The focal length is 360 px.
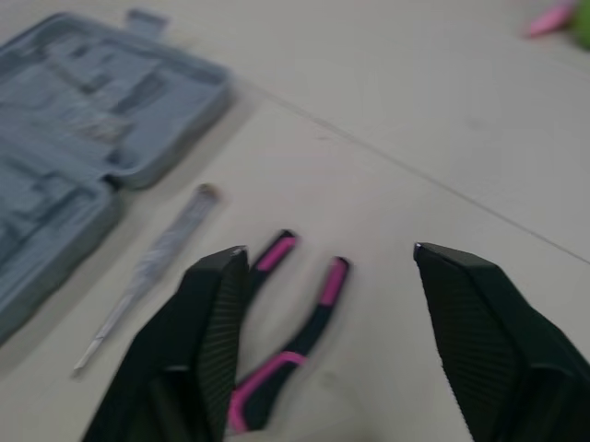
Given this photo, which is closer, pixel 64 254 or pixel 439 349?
pixel 439 349

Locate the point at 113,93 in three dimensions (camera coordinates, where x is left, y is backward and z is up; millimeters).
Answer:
(155, -304, 108)

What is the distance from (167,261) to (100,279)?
4.1cm

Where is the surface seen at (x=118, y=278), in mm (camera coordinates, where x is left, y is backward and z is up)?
(107, -215, -34)

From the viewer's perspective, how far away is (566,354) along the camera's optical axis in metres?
0.061

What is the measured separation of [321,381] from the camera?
6.99 inches

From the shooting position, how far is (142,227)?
0.235 meters

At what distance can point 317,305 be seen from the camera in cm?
18.8

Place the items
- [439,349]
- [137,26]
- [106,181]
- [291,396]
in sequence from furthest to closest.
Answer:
[137,26], [106,181], [291,396], [439,349]

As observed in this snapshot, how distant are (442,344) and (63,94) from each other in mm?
355

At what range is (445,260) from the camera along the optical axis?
0.275 feet

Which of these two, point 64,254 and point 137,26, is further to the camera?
point 137,26

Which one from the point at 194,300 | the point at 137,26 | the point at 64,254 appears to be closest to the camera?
the point at 194,300

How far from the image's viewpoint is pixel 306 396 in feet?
0.573

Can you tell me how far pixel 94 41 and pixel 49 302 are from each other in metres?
0.254

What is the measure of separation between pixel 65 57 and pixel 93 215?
19.9 centimetres

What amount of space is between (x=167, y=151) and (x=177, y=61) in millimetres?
108

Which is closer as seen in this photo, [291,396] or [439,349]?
[439,349]

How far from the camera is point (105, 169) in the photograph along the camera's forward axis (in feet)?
0.799

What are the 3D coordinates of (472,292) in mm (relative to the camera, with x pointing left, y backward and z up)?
(-35, -70, -14)

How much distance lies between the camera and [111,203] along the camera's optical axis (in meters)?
0.226

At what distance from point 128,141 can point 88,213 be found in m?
0.081

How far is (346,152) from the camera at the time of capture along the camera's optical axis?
10.59 inches
